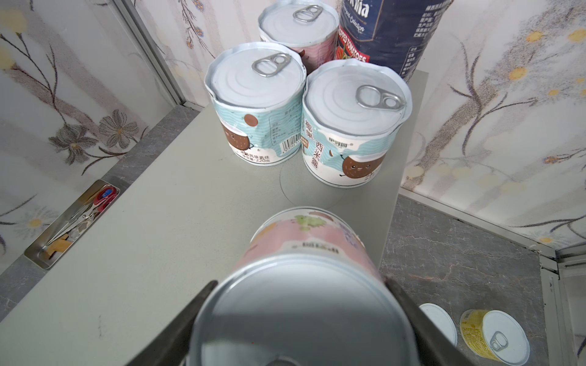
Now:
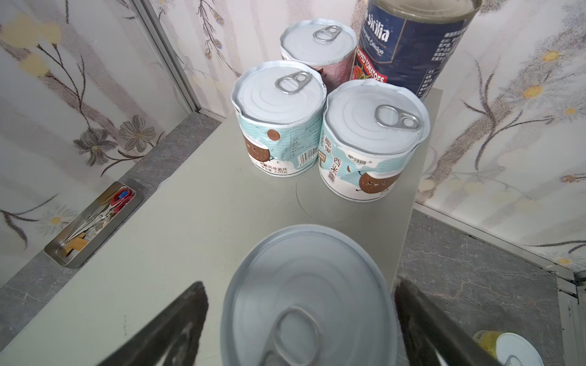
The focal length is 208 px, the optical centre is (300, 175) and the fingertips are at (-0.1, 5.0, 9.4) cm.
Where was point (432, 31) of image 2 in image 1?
[413, 4]
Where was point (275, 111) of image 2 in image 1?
[252, 95]
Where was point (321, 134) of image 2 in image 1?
[302, 118]
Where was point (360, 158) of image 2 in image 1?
[341, 140]
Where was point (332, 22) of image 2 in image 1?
[313, 2]
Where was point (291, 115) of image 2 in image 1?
[269, 98]
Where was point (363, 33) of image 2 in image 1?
[343, 10]
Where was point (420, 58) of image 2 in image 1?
[402, 34]
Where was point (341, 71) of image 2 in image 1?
[323, 53]
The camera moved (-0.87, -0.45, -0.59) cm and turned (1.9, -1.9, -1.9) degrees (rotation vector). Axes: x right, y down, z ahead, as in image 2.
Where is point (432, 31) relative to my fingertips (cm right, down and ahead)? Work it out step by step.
Same point in image 1: (413, 4)
Lens distortion: small
Without the rotation = (413, 4) rotated by (-1.9, 1.9, 1.9) degrees = (424, 16)
Parallax in y = 16 - 31 = -15 px
Pixels from centre = 16 - 175 = -159 px
Depth = (focal length · move down - pixels from centre · move ahead) / parallax = (208 · (-0.45) - (-159) · (-0.59)) / (-15) = (-93.6 - 93.81) / (-15) = -187.41 / (-15) = 12.5 cm
Right of the camera ≈ 7.9 cm
Down from the camera ≈ -8.2 cm
From the fingertips = (right, down, depth) - fingertips = (7.9, -8.2, 12.5) - (-0.1, 5.0, 9.4) = (8.0, -13.2, 3.1) cm
Between the fingers? no
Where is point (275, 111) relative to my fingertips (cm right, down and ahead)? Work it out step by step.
Same point in image 1: (252, 95)
Lens distortion: small
Without the rotation = (252, 95) rotated by (-1.9, 1.9, 1.9) degrees = (262, 102)
Parallax in x = 262 - 275 = -13 px
Pixels from centre = 262 - 300 = -38 px
Depth = (focal length · move right - pixels from centre · move ahead) / parallax = (208 · (-0.87) - (-38) · (-0.59)) / (-13) = (-180.96 - 22.42) / (-13) = -203.38 / (-13) = 15.6 cm
Right of the camera ≈ -1.9 cm
Down from the camera ≈ -4.5 cm
From the fingertips = (right, down, depth) - fingertips = (-1.9, -4.5, 15.6) - (-0.1, 5.0, 9.4) = (-1.8, -9.5, 6.2) cm
Between the fingers? no
